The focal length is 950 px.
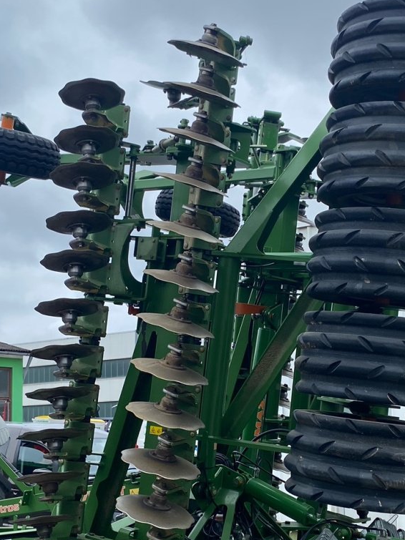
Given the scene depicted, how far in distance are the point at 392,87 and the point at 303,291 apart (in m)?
1.55

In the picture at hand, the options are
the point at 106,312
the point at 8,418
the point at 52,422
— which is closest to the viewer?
the point at 106,312

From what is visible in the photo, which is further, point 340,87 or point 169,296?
point 169,296

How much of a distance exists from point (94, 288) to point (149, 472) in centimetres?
128

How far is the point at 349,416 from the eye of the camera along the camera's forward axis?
14.2 ft

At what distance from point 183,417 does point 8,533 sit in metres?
2.96

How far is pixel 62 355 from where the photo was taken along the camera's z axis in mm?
5366

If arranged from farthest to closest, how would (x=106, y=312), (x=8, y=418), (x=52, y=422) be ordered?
(x=8, y=418) → (x=52, y=422) → (x=106, y=312)

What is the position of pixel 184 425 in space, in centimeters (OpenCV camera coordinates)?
(-8, 74, 454)

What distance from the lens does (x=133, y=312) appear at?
18.6 ft

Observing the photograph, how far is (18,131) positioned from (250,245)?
180 centimetres

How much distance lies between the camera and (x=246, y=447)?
5406 mm

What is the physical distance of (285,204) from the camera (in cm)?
541

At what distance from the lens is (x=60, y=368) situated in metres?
5.38

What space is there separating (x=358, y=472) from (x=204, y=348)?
3.85ft

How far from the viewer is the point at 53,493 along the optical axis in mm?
5362

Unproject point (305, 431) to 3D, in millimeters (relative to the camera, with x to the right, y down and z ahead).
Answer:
(477, 750, 4370)

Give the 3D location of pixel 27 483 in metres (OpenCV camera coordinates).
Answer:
(-1.34, 1.64, 7.27)

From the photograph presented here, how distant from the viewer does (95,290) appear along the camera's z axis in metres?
5.39

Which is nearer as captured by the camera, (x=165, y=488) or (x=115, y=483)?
(x=165, y=488)

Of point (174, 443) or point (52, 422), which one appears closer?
point (174, 443)

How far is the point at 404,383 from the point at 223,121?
166 cm

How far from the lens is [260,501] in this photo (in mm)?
5530
